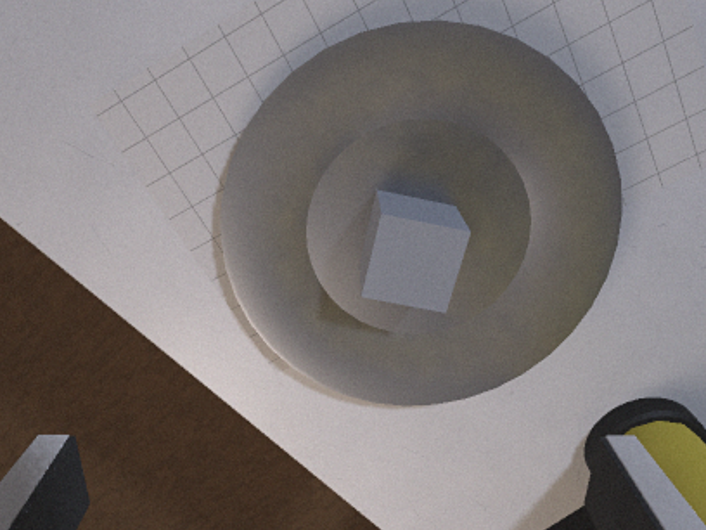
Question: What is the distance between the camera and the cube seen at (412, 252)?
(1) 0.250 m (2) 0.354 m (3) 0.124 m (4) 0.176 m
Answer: 2

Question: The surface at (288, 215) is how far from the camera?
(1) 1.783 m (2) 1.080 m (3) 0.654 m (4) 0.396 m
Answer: 4

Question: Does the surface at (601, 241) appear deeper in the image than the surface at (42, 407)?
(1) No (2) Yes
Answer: 1

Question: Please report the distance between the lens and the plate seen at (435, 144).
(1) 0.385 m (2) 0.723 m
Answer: 1

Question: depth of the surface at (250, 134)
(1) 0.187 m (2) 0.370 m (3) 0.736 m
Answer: 2

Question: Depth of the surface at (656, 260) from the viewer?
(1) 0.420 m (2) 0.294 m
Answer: 1

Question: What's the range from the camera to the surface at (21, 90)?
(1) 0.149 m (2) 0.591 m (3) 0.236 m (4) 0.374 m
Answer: 4

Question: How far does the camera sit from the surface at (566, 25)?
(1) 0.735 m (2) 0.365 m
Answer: 2

